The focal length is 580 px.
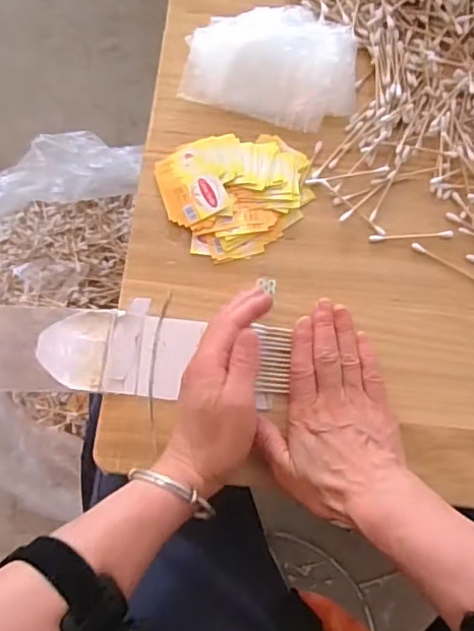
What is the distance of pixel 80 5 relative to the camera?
1109mm

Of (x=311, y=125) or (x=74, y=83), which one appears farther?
(x=74, y=83)

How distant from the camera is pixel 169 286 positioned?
47.1cm

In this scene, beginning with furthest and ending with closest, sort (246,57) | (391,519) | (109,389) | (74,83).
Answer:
(74,83) → (246,57) → (109,389) → (391,519)

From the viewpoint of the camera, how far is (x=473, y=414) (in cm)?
43.6

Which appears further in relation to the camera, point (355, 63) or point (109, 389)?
point (355, 63)

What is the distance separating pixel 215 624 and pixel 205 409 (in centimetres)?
16.9

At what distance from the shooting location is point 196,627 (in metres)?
0.41

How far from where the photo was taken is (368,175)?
488 mm

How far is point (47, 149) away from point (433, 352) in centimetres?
56.4

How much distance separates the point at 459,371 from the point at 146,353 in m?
0.25

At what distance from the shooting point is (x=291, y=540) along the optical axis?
2.950 feet

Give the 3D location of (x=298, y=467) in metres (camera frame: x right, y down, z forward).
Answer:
(0.044, 0.107, 0.402)

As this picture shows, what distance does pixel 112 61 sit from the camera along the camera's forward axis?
3.766 ft

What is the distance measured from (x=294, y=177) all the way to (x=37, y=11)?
842 millimetres

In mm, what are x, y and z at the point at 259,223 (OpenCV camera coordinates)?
(20, -76, 478)

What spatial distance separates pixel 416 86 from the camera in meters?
0.50

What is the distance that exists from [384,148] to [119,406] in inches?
12.04

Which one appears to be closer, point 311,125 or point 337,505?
point 337,505

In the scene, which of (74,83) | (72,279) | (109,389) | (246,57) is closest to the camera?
(109,389)

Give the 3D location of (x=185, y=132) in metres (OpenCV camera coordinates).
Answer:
(-0.042, -0.155, 0.500)

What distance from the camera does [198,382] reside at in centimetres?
38.0

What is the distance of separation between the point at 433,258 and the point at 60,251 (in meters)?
0.61
